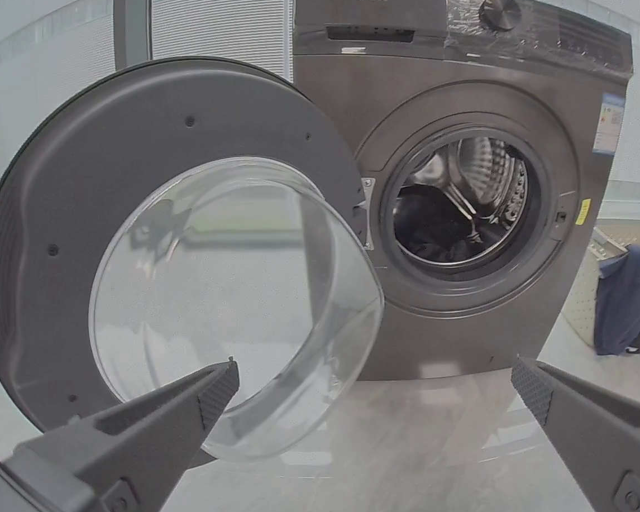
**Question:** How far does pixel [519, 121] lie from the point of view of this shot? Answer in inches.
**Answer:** 14.0 in

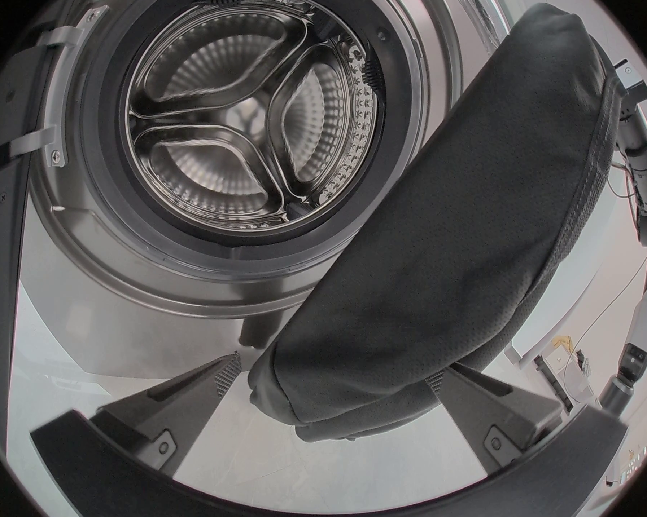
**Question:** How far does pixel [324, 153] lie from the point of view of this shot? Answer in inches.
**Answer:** 17.9 in

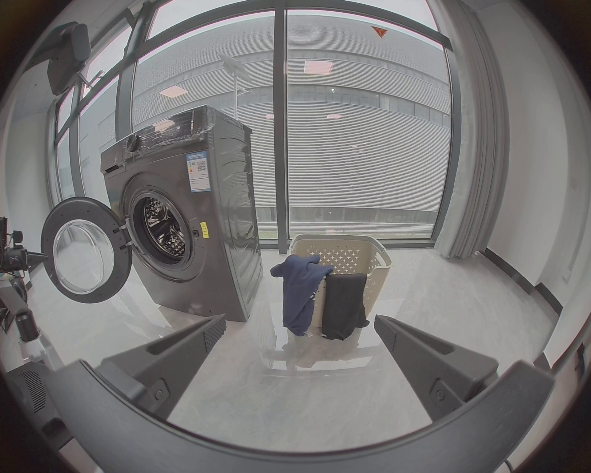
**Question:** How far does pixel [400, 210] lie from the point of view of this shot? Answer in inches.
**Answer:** 48.5 in

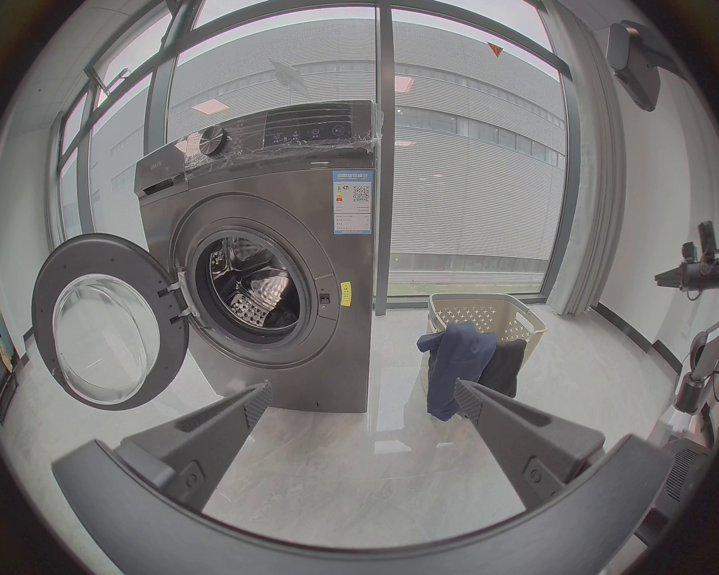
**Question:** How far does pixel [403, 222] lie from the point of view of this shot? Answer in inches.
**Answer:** 43.0 in

